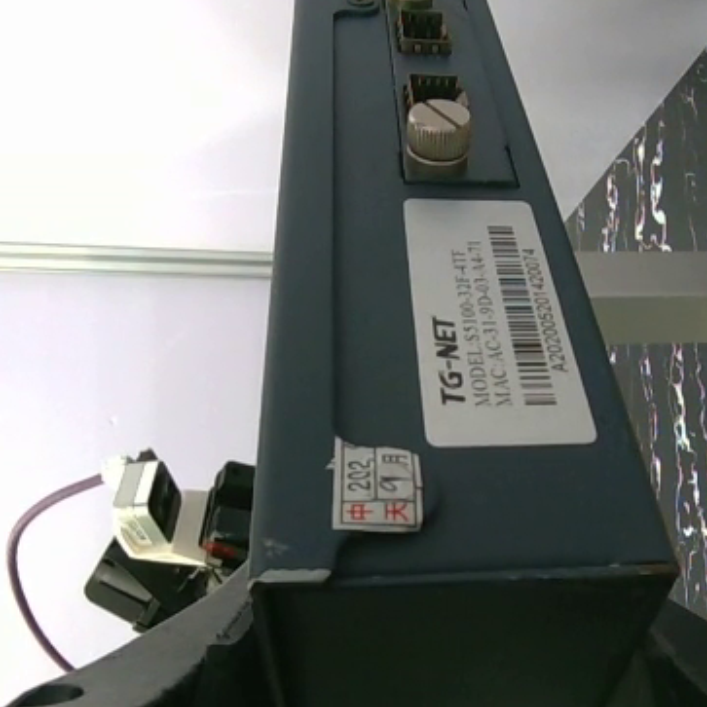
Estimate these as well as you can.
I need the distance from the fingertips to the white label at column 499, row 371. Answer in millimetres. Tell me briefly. 65 millimetres from the fingertips.
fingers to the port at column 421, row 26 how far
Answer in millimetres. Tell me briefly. Around 103 millimetres to the port at column 421, row 26.
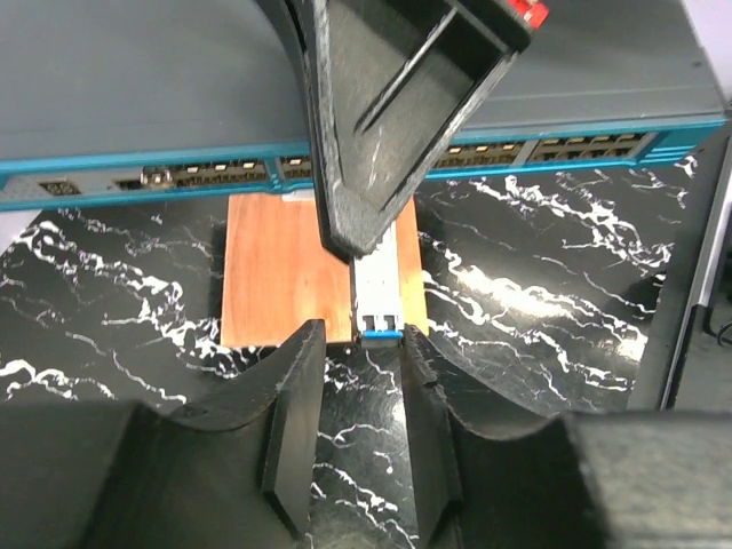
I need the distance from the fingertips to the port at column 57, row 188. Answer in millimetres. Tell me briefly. 190 millimetres from the fingertips.
